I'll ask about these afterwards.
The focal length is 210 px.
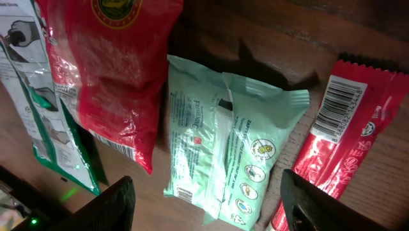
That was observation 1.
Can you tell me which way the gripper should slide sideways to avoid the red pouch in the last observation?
left
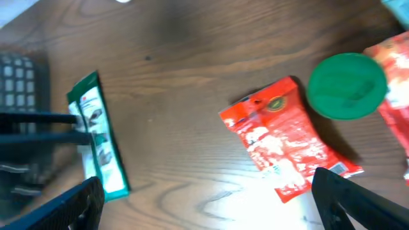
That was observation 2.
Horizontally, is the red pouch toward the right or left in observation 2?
right
